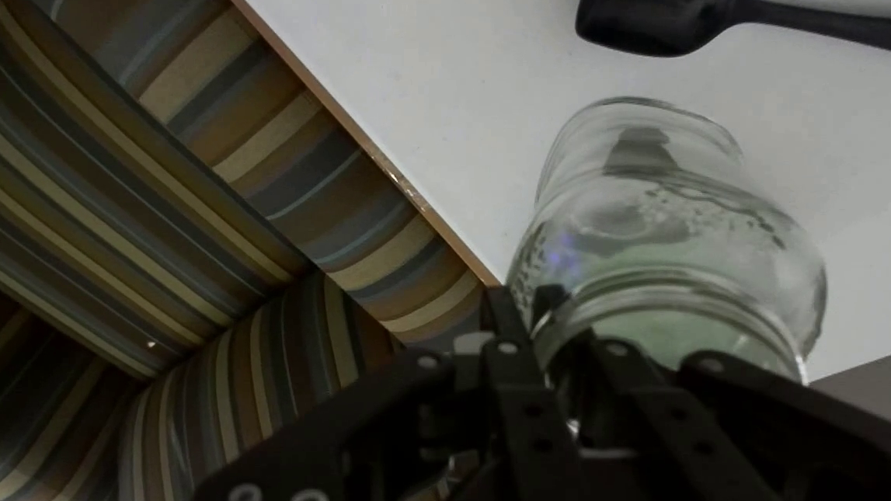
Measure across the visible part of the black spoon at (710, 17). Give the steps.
Actual span ≈ 16.7 cm
Edge pixels: (577, 17), (885, 18)
Span in the image = √((885 − 577)² + (18 − 17)²) = 308 px
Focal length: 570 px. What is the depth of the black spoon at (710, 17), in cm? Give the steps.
Distance = focal length × actual span ÷ span in the image = 570 × 16.7 ÷ 308 = 30.9 cm
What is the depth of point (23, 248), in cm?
81.5
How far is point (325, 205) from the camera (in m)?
0.456
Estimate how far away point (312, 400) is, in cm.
66.9
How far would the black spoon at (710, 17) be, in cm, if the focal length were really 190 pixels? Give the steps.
Distance = focal length × actual span ÷ span in the image = 190 × 16.7 ÷ 308 = 10.3 cm
